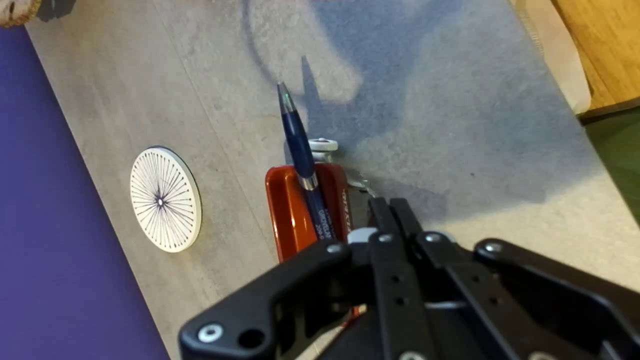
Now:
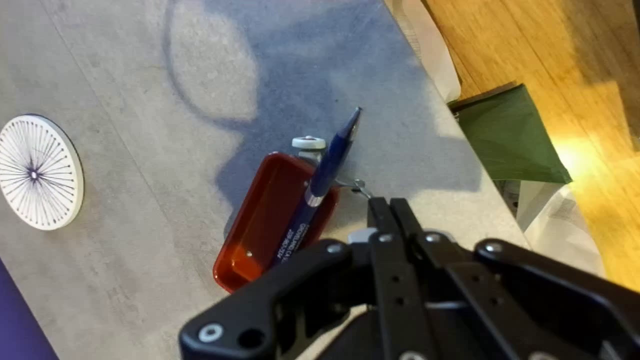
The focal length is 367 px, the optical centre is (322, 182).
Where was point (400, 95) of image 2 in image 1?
[557, 178]
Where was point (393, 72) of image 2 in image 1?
[550, 150]
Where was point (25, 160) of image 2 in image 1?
[154, 188]
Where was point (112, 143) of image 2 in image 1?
[228, 182]
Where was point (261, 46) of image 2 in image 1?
[387, 106]
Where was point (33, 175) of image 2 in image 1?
[159, 202]
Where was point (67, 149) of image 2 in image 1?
[189, 183]
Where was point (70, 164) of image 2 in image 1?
[191, 197]
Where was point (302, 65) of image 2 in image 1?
[434, 131]
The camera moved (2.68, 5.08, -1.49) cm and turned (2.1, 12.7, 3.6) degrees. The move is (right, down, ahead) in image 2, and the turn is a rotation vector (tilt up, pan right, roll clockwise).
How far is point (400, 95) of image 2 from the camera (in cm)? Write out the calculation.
Match in image 1: (557, 178)
Lens distortion: small
Without the rotation = (557, 178) rotated by (-2.1, -12.7, -3.6) degrees = (455, 180)
Shift in y = 180 - 95 = 85 px
Pixels from centre = 180 - 182 = -2 px
Depth = (focal length · move down - pixels from centre · move ahead) / shift = (367 · 5.08 - (-2) · (-1.49)) / 85 = (1864.36 - 2.98) / 85 = 1861.38 / 85 = 21.9 cm
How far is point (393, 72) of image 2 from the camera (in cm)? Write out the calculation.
Match in image 1: (550, 150)
Lens distortion: small
Without the rotation = (550, 150) rotated by (-2.1, -12.7, -3.6) degrees = (447, 156)
Shift in y = 156 - 72 = 84 px
Pixels from centre = 156 - 182 = -26 px
Depth = (focal length · move down - pixels from centre · move ahead) / shift = (367 · 5.08 - (-26) · (-1.49)) / 84 = (1864.36 - 38.74) / 84 = 1825.62 / 84 = 21.7 cm
